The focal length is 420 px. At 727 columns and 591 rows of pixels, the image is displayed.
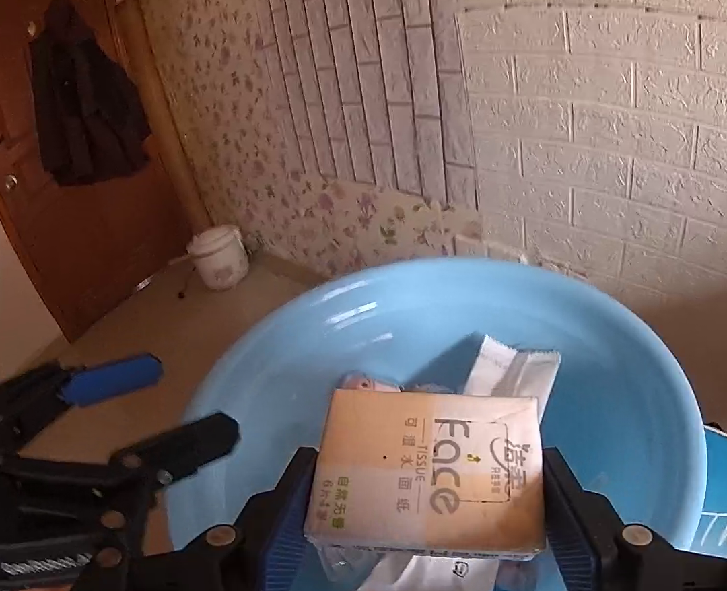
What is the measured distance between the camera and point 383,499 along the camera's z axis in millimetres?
94

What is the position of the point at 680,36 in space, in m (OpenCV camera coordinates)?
(0.388, -0.367, 0.340)

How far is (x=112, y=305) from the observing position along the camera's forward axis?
1911mm

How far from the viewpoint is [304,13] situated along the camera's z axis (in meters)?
0.816

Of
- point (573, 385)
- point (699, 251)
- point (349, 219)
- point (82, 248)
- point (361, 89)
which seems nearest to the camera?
point (573, 385)

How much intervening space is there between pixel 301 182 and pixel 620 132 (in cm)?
92.5

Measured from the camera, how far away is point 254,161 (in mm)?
1374

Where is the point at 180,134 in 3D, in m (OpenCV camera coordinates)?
(-0.921, -0.805, 1.788)

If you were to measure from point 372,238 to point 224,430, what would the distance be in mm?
993

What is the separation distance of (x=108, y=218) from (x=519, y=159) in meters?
1.917

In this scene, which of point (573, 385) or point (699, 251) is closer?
point (573, 385)

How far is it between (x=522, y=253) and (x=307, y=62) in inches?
27.40

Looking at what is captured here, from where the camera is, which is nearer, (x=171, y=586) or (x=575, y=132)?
(x=171, y=586)

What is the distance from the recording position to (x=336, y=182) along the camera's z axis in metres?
1.095

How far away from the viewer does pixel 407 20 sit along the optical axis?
65.3 cm

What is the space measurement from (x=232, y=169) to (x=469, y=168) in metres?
1.104

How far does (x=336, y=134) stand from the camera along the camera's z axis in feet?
3.243

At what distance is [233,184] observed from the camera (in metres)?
1.610

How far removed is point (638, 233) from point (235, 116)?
1.282m

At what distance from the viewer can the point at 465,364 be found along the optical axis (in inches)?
10.84

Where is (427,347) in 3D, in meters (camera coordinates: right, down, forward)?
(0.045, 0.036, 0.283)

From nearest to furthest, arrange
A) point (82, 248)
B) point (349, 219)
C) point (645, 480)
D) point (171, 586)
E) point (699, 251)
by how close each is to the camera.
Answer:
point (171, 586) → point (645, 480) → point (699, 251) → point (349, 219) → point (82, 248)

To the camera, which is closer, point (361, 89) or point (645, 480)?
point (645, 480)
